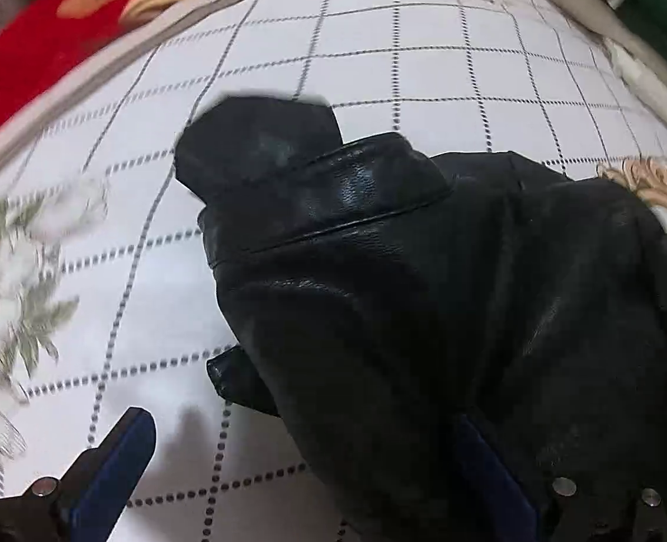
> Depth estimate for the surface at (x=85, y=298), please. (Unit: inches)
I'd estimate 5.5 in.
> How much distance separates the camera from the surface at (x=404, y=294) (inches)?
That's 4.8 in.
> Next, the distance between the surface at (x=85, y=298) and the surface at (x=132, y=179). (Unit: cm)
Best guess: 6.5 cm.
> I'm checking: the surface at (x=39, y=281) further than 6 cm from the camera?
yep
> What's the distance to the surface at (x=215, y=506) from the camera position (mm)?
Its depth is about 113 mm.
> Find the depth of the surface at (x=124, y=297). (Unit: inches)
The depth is 5.6 in.
